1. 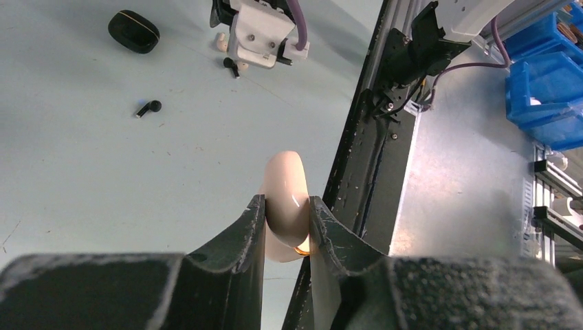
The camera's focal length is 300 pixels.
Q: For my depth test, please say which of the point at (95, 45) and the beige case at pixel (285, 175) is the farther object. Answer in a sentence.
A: The point at (95, 45) is deeper.
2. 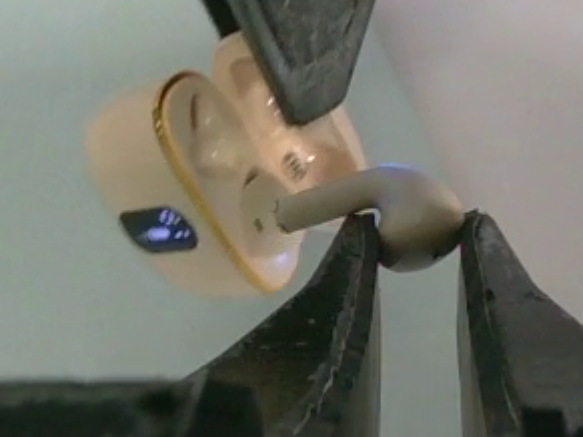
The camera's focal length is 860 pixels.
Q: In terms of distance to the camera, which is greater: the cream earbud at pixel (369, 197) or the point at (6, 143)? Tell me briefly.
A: Looks like the point at (6, 143).
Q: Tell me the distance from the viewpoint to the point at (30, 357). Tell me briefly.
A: Around 41.9 cm.
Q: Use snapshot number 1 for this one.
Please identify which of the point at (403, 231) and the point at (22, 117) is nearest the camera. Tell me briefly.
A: Looks like the point at (22, 117).
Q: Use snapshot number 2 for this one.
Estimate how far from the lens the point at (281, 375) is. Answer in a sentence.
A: The camera is 8.2 cm from the point at (281, 375).
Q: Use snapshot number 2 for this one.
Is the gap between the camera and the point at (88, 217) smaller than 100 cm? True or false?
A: true
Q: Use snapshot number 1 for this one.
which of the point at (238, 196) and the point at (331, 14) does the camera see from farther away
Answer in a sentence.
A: It would be the point at (331, 14).
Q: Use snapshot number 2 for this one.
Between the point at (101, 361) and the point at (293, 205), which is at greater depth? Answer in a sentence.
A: The point at (101, 361) is the more distant one.
